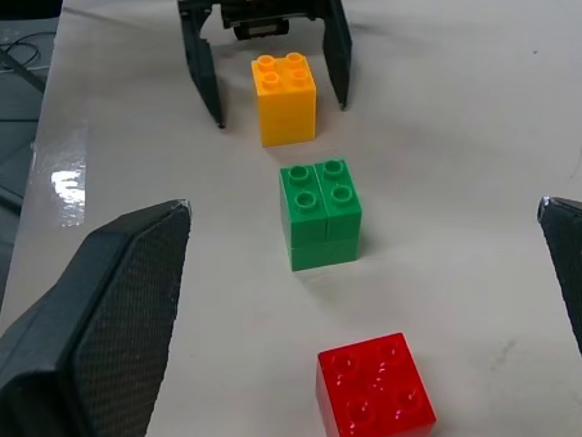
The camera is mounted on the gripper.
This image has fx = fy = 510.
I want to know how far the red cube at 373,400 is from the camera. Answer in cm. 16.0 cm
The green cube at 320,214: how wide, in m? 0.033 m
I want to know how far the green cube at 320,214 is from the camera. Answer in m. 0.211 m
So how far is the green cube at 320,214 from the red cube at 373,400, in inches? 3.0 in
